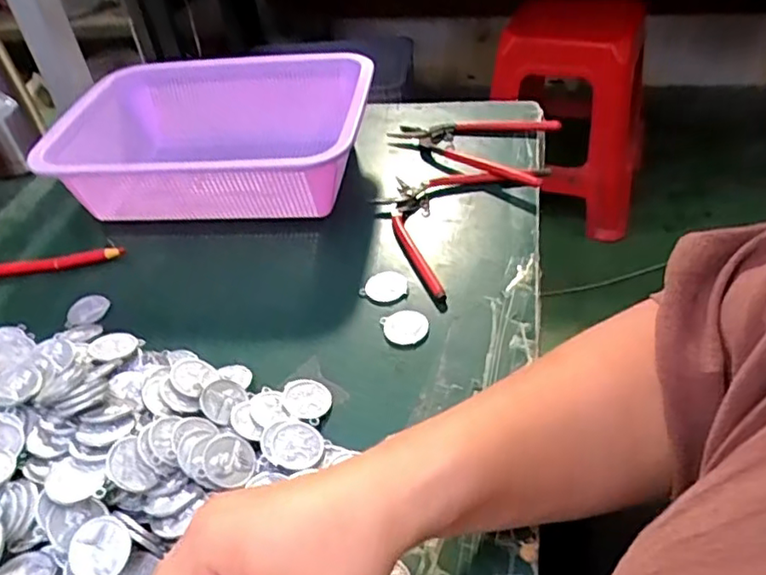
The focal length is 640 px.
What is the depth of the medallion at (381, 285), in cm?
46.3
